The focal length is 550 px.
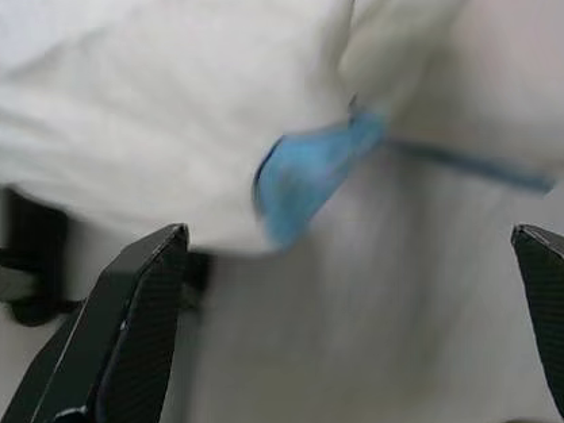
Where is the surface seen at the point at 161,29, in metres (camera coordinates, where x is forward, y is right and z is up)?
(0.205, -0.046, 0.069)

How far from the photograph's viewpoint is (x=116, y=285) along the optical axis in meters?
0.086

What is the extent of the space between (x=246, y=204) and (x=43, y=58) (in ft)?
0.331

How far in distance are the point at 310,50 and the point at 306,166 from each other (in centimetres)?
5.1

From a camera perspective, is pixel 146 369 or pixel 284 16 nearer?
pixel 146 369

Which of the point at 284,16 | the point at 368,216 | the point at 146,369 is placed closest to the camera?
the point at 146,369

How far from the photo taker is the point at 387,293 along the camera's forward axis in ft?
2.080

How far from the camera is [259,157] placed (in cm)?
22.9

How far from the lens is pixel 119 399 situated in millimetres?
76

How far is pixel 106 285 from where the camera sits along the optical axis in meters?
0.086

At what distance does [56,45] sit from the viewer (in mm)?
211

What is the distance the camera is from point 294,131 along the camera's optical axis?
0.224 meters

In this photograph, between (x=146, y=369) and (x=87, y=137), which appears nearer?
(x=146, y=369)

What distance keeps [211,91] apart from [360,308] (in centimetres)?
46.9

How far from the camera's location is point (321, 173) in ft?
0.784

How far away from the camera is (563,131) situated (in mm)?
281

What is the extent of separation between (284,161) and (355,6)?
6.9 centimetres

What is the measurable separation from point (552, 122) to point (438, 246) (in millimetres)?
358

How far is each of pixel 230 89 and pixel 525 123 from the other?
0.160 m

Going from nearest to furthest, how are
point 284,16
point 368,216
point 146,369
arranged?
point 146,369 → point 284,16 → point 368,216

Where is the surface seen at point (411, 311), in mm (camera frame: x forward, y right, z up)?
(634, 150, -115)

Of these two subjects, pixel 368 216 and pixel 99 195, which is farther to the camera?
pixel 368 216

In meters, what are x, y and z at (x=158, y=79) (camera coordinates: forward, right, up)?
(0.214, -0.048, 0.052)
